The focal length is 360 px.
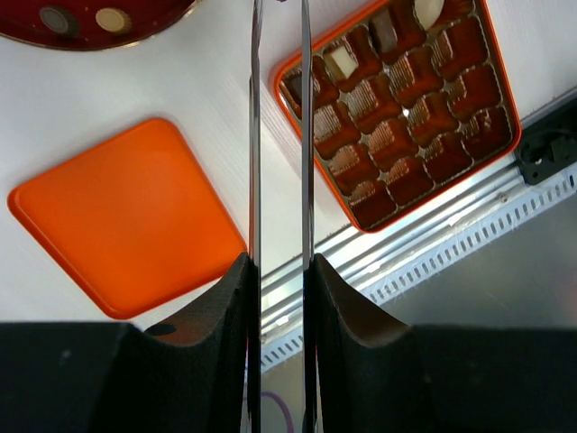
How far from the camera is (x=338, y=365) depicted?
0.231 feet

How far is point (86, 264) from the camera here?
39.0 centimetres

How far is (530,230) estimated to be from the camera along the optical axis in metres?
0.456

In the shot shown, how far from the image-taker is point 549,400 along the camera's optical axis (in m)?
0.030

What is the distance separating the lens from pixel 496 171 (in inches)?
16.34

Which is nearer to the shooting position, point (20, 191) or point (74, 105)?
point (74, 105)

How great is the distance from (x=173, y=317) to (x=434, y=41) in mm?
308

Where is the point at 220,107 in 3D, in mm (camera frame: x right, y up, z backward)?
(-67, 107, -341)

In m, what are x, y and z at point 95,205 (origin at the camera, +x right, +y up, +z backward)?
(-0.201, 0.014, -0.363)

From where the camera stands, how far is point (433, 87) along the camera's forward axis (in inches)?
12.59

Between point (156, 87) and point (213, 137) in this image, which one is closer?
point (156, 87)

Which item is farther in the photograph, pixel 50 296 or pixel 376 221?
pixel 50 296

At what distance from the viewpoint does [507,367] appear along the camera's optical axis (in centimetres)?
3.2

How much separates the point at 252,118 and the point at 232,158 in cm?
4.6

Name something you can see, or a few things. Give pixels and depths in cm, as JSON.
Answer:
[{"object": "tray", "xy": [442, 185], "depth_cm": 35.4}]

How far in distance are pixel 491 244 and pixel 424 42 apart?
28.5 cm

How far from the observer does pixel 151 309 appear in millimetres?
425

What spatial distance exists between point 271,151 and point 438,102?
0.552ft
